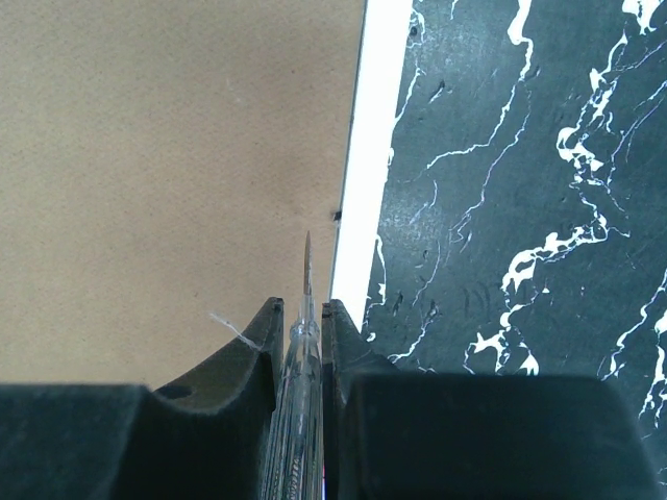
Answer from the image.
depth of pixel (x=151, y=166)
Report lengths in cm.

20.5

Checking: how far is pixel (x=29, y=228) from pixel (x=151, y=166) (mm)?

69

